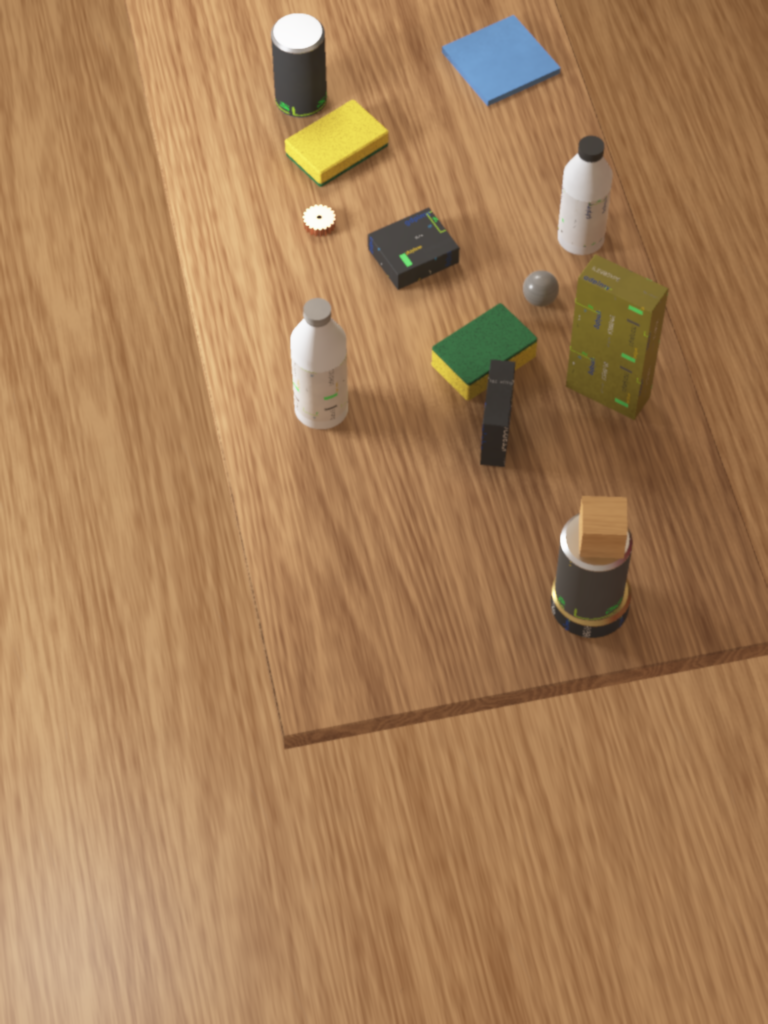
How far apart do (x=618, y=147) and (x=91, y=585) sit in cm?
125.5

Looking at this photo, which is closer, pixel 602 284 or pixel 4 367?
pixel 602 284

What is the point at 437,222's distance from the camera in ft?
8.645

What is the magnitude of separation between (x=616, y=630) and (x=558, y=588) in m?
0.090

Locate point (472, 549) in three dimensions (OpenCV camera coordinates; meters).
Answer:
(0.098, 0.041, 2.421)

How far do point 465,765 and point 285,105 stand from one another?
1044mm

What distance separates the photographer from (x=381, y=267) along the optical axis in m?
2.634

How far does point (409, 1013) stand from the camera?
304.4 cm

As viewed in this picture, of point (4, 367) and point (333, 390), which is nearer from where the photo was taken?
point (333, 390)

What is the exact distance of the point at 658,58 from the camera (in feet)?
13.187

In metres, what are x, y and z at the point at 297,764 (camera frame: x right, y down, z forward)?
(-0.128, 0.374, 3.250)

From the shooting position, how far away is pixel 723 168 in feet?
12.716

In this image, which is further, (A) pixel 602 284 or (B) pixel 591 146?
(B) pixel 591 146

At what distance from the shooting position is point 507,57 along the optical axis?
2.808 metres

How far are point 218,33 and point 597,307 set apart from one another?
0.751 metres

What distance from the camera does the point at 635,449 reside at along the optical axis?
2.493 m

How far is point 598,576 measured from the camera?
225.0 centimetres
